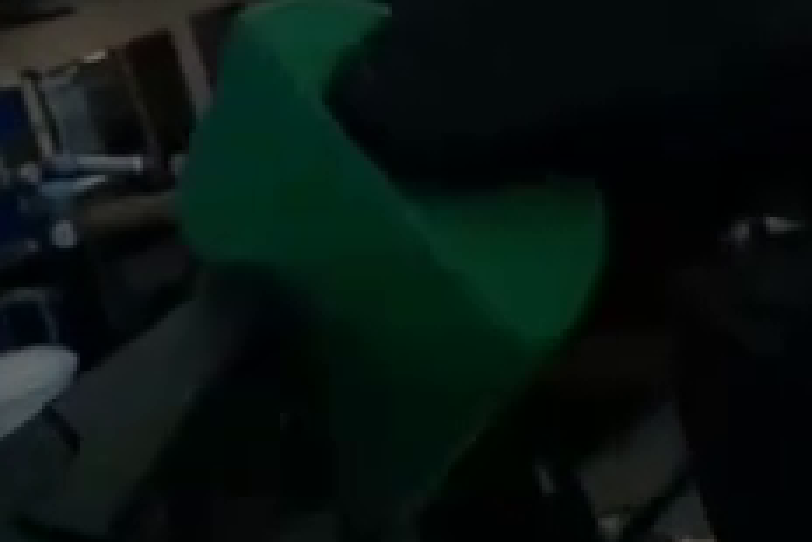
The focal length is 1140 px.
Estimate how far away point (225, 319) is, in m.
0.091
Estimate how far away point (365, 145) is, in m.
0.092
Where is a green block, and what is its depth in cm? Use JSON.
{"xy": [435, 277], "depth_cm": 9.1}
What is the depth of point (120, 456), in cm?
6.7
